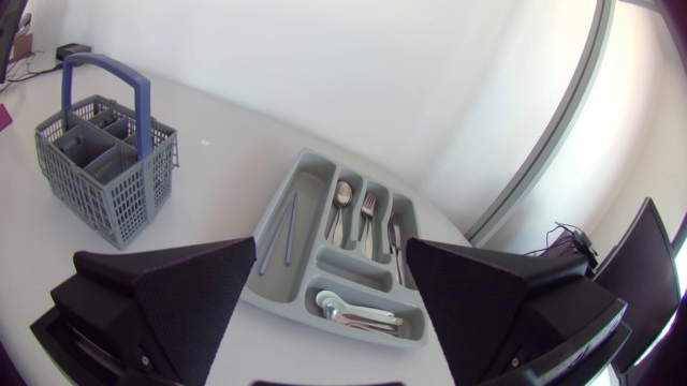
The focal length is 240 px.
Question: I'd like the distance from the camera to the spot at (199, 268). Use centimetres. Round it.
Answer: 6 centimetres

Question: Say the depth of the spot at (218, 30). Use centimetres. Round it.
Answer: 59 centimetres

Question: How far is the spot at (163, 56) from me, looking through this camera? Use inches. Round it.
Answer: 25 inches

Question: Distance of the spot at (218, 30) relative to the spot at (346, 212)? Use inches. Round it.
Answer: 26 inches

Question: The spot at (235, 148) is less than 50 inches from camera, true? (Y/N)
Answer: Y

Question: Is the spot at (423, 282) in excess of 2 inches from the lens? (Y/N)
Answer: Y

